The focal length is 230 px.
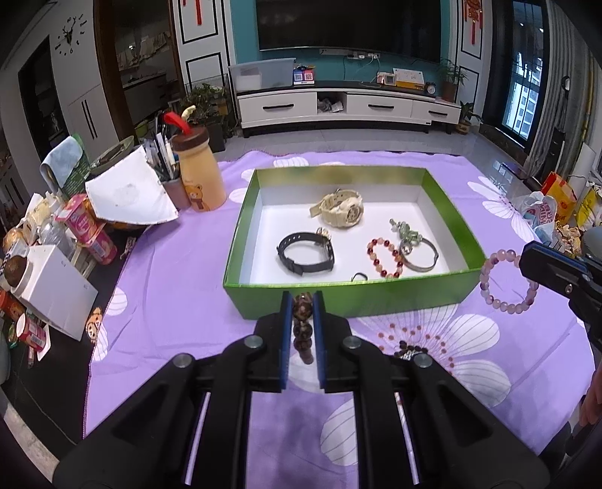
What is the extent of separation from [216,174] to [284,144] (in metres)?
1.37

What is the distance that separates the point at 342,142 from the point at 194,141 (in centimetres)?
149.7

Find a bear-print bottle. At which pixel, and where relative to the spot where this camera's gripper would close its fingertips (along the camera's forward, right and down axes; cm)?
(199,176), offset (21.1, -16.5, -13.5)

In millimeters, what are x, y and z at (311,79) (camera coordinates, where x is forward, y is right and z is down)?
(1503, 81, -1247)

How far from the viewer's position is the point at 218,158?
1520 mm

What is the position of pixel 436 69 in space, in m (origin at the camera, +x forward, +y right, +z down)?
(1.526, 1.339, -1.674)

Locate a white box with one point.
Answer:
[56, 285]

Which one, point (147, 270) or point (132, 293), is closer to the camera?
point (132, 293)

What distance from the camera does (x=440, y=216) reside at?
0.30 m

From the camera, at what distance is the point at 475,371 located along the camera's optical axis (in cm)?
17.3

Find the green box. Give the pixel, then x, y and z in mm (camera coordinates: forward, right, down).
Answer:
(395, 293), at (205, 91, 53)

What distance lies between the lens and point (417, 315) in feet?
0.78

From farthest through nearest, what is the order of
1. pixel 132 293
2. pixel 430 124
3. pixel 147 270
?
pixel 430 124 → pixel 147 270 → pixel 132 293

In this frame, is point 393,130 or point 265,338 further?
point 393,130

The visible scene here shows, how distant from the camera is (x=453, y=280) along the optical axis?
19.4 centimetres

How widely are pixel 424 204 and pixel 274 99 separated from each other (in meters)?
1.58

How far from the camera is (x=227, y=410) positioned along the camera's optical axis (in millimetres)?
47

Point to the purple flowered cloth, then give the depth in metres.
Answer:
[169,282], 0.281 metres

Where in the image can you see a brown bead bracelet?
(301, 307)

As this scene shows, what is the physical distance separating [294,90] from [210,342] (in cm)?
174.9

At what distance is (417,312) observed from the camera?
238 mm

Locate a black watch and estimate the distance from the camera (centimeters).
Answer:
(307, 252), 31.1 centimeters

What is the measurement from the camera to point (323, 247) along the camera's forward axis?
12.39 inches
